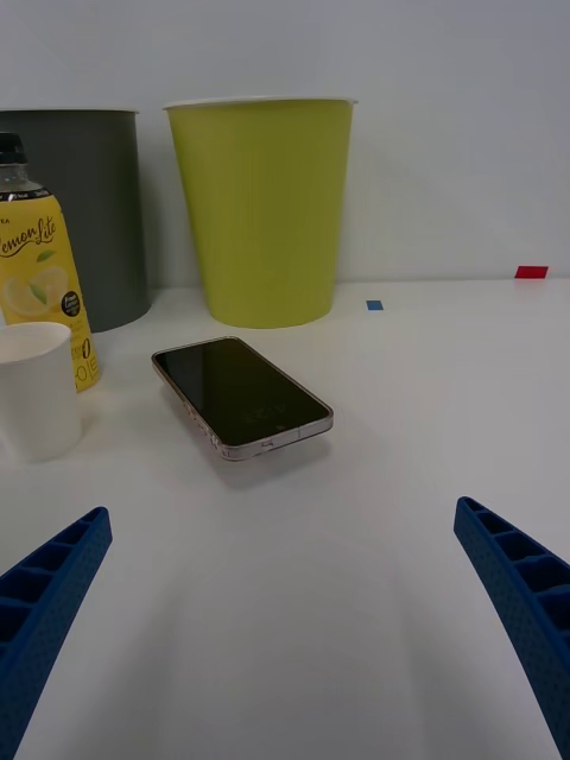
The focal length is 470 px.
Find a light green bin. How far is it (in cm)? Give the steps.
Pixel: (264, 202)
Endpoints: (260, 99), (260, 327)
Size in pixels = 327 - 99 = 228 px
True size ~ 22.8 cm
Distance = focal length * true size / size in pixels = 470 * 22.8 / 228 = 47.0 cm
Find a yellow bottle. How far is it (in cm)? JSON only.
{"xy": [38, 270], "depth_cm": 35.7}
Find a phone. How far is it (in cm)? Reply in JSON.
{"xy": [240, 401], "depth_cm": 31.7}
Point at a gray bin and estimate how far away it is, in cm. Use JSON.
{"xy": [94, 170], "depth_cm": 47.0}
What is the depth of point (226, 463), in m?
0.320
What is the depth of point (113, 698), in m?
0.187
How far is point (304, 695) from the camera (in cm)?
18.6
